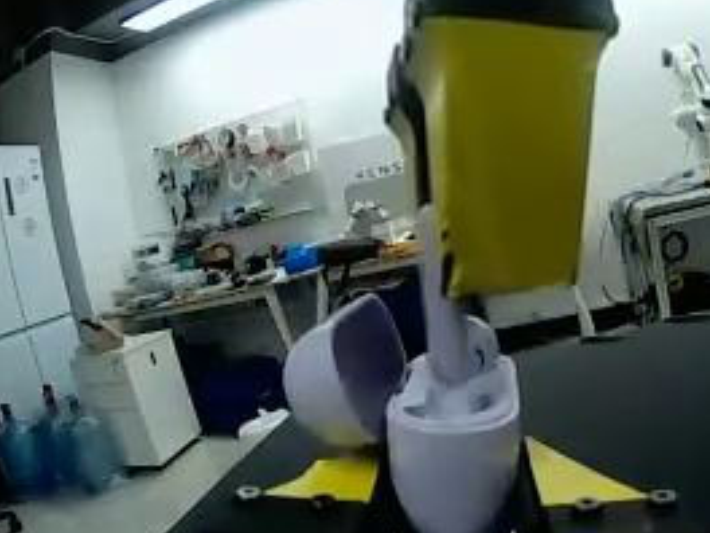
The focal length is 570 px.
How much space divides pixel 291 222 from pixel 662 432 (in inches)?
122.33

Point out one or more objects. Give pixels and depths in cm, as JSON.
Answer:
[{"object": "earbud", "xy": [442, 332], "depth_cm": 9.1}]

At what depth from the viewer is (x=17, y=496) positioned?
2.497 meters

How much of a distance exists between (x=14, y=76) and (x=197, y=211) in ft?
5.765

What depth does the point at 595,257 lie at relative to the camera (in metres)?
2.839

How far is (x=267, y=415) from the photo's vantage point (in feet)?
8.262

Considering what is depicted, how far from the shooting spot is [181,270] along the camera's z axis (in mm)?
3381

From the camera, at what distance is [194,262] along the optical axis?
11.531 feet

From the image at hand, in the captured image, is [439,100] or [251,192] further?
[251,192]

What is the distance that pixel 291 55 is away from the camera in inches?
131.11

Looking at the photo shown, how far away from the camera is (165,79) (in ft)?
12.042

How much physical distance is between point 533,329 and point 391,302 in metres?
0.865

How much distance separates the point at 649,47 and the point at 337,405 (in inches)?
125.41

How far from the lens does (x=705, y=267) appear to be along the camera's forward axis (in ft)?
8.468

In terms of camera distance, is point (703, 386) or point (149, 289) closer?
point (703, 386)

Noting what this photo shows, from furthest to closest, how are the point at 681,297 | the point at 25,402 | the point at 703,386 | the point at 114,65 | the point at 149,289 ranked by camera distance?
the point at 114,65 → the point at 149,289 → the point at 25,402 → the point at 681,297 → the point at 703,386

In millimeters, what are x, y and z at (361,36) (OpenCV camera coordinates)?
(6, -1349, 3168)

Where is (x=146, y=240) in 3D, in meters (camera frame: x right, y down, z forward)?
(-1.463, -0.158, 3.781)
